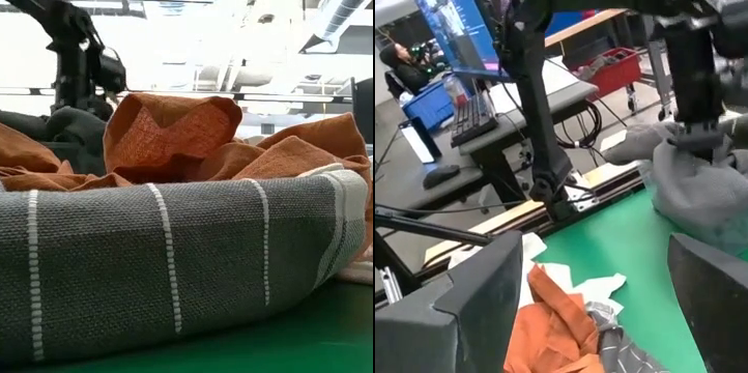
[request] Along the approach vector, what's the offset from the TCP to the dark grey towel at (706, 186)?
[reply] roughly 335 mm
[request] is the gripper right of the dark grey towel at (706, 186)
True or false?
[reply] false
